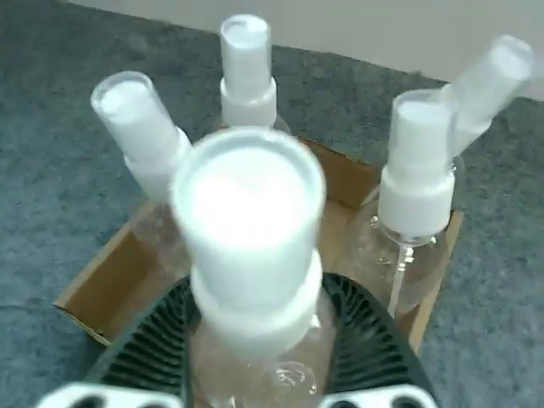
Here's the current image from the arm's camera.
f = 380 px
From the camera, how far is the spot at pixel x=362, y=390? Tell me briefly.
Close to 3.2 in.
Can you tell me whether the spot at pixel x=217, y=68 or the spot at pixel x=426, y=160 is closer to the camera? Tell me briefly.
Looks like the spot at pixel x=426, y=160.
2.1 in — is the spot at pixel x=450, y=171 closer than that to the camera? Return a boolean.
False
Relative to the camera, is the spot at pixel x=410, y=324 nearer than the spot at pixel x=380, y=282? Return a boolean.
False
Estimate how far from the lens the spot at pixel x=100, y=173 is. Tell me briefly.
The camera is 10.6 in from the spot at pixel x=100, y=173.
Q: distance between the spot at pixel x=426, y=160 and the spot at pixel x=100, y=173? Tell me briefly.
That's roughly 9.1 in.
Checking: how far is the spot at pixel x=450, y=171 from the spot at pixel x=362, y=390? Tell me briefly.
Estimated: 2.9 in.
